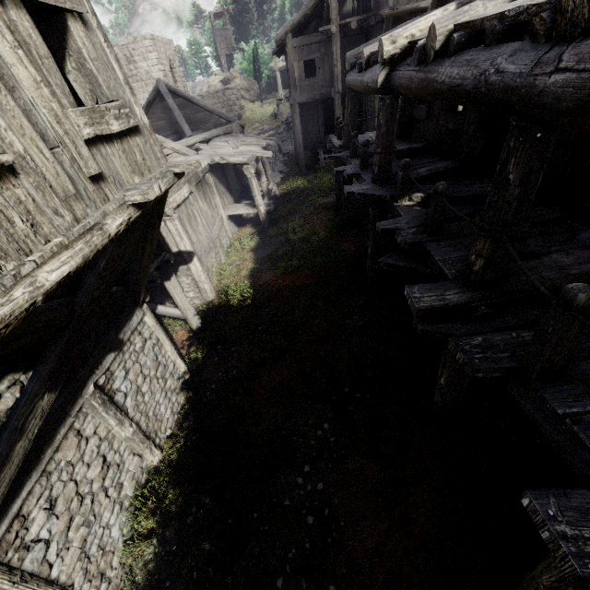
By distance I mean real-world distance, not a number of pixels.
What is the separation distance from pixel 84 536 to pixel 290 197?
17389 mm

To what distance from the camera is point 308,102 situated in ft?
69.1

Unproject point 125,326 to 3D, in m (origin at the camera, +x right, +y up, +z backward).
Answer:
(-3.71, -0.70, -6.47)

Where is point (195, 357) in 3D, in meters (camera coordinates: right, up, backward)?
(-3.23, -2.03, -9.62)

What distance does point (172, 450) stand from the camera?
276 inches

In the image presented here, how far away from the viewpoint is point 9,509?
3854mm

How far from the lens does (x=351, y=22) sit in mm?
14781

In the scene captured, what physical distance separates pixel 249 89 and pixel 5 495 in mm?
61771

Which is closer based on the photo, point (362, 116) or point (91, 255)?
point (91, 255)

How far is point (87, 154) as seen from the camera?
10.7ft

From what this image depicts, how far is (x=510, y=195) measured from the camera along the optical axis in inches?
118

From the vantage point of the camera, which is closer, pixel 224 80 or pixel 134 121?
pixel 134 121

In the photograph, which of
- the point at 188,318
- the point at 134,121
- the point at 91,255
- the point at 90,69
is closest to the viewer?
the point at 91,255

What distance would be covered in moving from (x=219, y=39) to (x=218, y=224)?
60521 mm

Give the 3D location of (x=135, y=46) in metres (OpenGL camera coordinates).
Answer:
(-13.21, 20.52, -24.36)

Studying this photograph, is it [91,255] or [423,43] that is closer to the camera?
[91,255]

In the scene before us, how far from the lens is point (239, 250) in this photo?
50.9ft

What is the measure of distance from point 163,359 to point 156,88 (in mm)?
20421

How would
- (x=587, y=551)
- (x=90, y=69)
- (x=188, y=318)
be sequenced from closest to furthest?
(x=587, y=551)
(x=90, y=69)
(x=188, y=318)

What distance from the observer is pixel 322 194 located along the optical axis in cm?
1712

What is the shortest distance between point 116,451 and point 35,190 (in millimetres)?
5230

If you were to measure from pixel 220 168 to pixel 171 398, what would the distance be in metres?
13.0

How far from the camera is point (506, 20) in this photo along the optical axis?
119 inches
